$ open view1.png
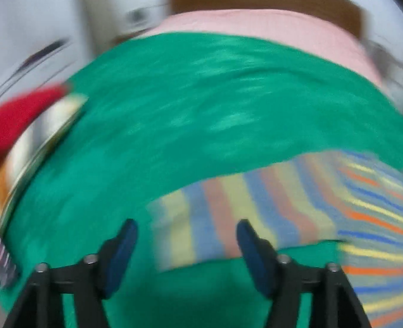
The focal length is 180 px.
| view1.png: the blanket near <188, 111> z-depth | 323 millimetres |
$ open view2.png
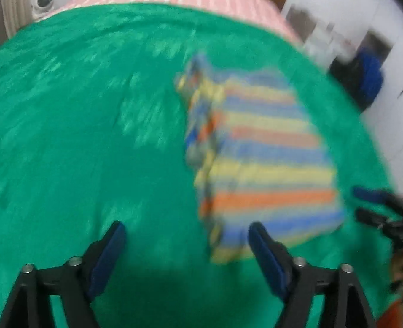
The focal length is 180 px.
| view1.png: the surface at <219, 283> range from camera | 156 millimetres |
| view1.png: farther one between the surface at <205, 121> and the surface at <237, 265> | the surface at <205, 121> |
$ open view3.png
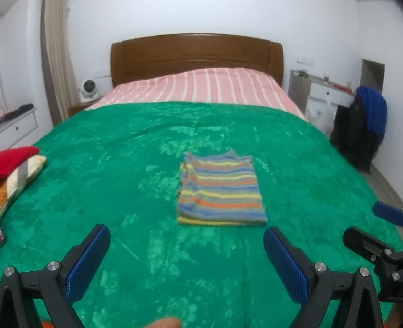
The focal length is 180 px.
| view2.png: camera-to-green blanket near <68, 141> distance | 145 millimetres |
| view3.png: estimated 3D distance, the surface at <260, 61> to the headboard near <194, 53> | 669 millimetres |
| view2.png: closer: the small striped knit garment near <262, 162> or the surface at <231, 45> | the small striped knit garment near <262, 162> |
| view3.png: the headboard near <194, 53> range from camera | 1622 millimetres |
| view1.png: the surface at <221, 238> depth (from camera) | 177 millimetres |
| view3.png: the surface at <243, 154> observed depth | 601 millimetres |
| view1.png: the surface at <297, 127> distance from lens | 304 millimetres |
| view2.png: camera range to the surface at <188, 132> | 183 millimetres |
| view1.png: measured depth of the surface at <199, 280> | 158 millimetres |
